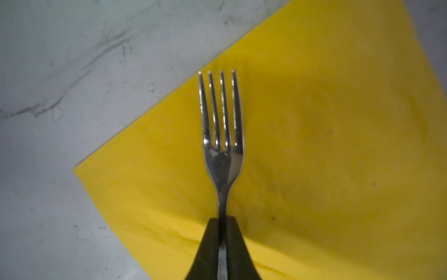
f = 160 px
### Estimate the distance that separates pixel [346, 16] and the paper napkin @ [326, 108]. Measure in cm. Number only.
3.6

### Estimate the distance that separates the fork @ [222, 155] and pixel [134, 126]. Measure in cm. Number only.
5.8

### Estimate the distance that separates pixel [371, 198] and pixel [93, 106]. Measure in cm. Number only.
16.6

### Estimate the distance that separates pixel [159, 52] and pixel [139, 133]. Measure in cm. Number only.
4.6

### camera to the fork @ [222, 155] distance pls
Measure in cm. Number only.
8.4

### Checking: how far is the paper napkin @ [326, 108] from my camera right now (cm)? Number only.
7.4

### I'm trying to tell which is farther from the camera, pixel [134, 126] or pixel [346, 16].
pixel [134, 126]

### Report the depth value at pixel [407, 229]. Measure in cm. Number only.
7.9

